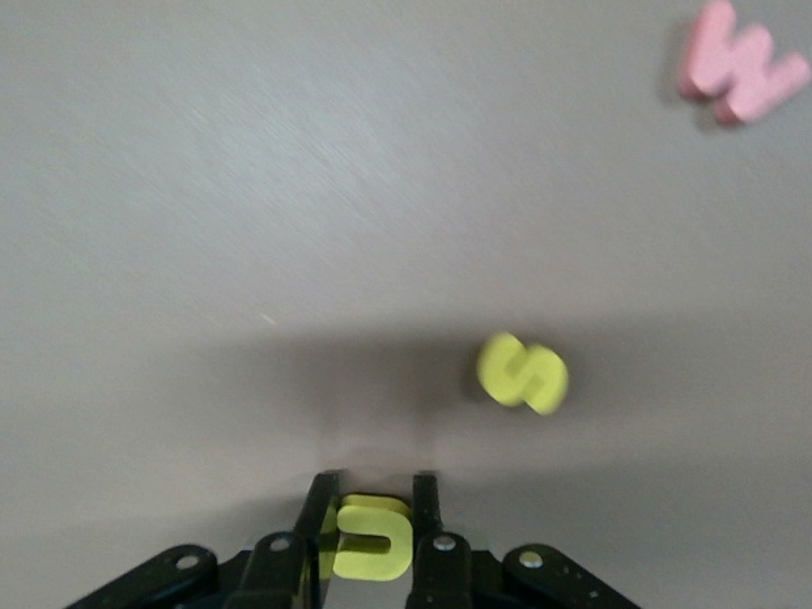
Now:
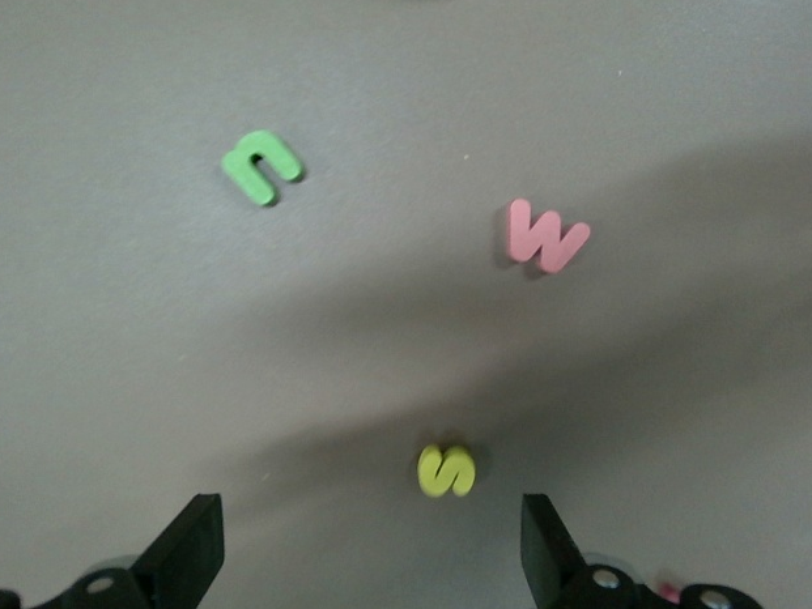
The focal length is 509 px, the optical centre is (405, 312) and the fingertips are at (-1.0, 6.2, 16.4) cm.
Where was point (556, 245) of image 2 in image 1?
[758, 80]
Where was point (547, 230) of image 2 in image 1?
[750, 55]
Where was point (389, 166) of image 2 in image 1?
out of view
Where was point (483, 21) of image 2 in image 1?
out of view
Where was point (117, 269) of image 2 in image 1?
out of view
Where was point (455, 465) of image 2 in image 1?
[537, 366]
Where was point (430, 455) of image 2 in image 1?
[502, 340]
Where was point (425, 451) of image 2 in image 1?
[496, 335]
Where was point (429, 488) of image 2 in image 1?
[493, 385]
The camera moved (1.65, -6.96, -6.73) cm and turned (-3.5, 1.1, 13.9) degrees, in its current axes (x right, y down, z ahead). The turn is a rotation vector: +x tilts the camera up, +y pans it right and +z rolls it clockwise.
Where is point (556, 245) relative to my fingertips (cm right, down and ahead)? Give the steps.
Match in image 1: (758, 80)
Lens distortion: small
Corrected for the turn = (758, 80) rotated by (3.5, -1.1, -13.9) degrees = (685, -35)
Disparity in y = -35 - 245 = -280 px
Pixels from centre = -35 - 312 = -347 px
Depth = (focal length * move down - pixels from centre * move ahead) / disparity = (509 * (-6.96) - (-347) * (-6.73)) / (-280) = (-3542.64 - 2335.31) / (-280) = -5877.95 / (-280) = 21.0 cm
Right of the camera = (x - centre x) * depth / focal length = (556 - 405) * 21.0 / 509 = 6.2 cm
Down from the camera = (y - centre y) * depth / focal length = (245 - 312) * 21.0 / 509 = -2.8 cm
Offset = (right, down, depth) - fingertips = (6.2, -2.8, 21.0) - (-1.0, 6.2, 16.4) = (7.2, -9.0, 4.6) cm
Between the fingers? no
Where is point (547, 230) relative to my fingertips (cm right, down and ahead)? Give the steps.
Match in image 1: (750, 55)
Lens distortion: small
Corrected for the turn = (750, 55) rotated by (3.5, -1.1, -13.9) degrees = (672, -59)
Disparity in y = -59 - 230 = -289 px
Pixels from centre = -59 - 312 = -371 px
Depth = (focal length * move down - pixels from centre * move ahead) / disparity = (509 * (-6.96) - (-371) * (-6.73)) / (-289) = (-3542.64 - 2496.83) / (-289) = -6039.47 / (-289) = 20.9 cm
Right of the camera = (x - centre x) * depth / focal length = (547 - 405) * 20.9 / 509 = 5.8 cm
Down from the camera = (y - centre y) * depth / focal length = (230 - 312) * 20.9 / 509 = -3.4 cm
Offset = (right, down, depth) - fingertips = (5.8, -3.4, 20.9) - (-1.0, 6.2, 16.4) = (6.8, -9.6, 4.5) cm
Between the fingers? no
